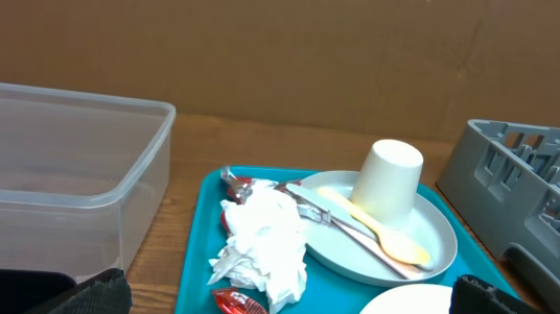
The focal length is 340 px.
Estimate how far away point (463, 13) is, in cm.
54.1
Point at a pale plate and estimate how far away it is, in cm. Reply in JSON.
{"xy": [340, 254], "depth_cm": 33.8}
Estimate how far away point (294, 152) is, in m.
0.533
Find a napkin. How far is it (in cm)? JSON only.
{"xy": [261, 255], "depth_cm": 27.5}
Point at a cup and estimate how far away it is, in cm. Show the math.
Position in the image: (389, 177)
Opposite edges: (375, 218), (406, 143)
Span in pixels = sqrt((406 - 375)^2 + (218 - 143)^2) = 81 px
Physical span: about 9.0 cm
Depth = focal length * physical span / span in pixels = 340 * 9.0 / 81 = 37.8 cm
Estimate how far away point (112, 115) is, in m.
0.372
